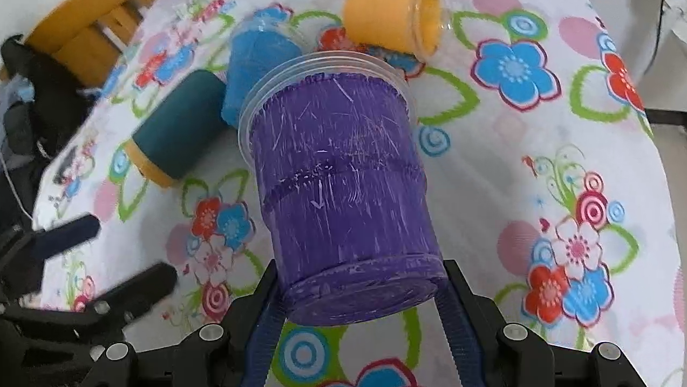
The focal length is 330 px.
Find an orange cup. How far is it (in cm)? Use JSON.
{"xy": [399, 17], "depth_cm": 23.4}
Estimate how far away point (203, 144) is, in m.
0.277
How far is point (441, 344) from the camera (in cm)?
18.7
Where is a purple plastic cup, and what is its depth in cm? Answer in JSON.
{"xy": [327, 146], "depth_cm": 9.3}
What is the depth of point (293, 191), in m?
0.091
